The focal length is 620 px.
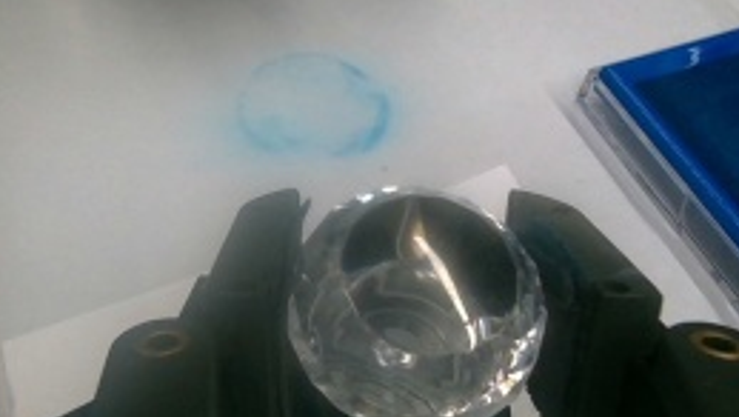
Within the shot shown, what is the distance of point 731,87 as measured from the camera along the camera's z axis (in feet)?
0.662

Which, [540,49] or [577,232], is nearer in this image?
[577,232]

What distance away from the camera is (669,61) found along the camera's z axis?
0.204 m

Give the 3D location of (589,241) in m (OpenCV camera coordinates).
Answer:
(0.031, 0.005, 0.088)

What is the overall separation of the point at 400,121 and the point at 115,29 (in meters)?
0.104

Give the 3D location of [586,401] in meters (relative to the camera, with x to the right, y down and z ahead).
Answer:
(0.028, 0.025, 0.079)

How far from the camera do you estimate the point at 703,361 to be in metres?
0.068

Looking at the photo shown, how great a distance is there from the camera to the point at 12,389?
5.68 inches

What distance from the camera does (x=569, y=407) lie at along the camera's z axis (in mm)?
82

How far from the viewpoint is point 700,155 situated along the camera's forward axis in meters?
0.184

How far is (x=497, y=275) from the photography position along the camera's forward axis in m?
0.087

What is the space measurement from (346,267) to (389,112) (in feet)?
0.397

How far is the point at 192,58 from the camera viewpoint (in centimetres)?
20.8

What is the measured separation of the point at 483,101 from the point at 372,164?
0.154 feet

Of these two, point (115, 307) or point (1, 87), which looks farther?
point (1, 87)

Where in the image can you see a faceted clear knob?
(412, 304)

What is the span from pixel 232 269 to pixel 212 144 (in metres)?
0.116

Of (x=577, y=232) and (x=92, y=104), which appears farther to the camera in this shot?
(x=92, y=104)
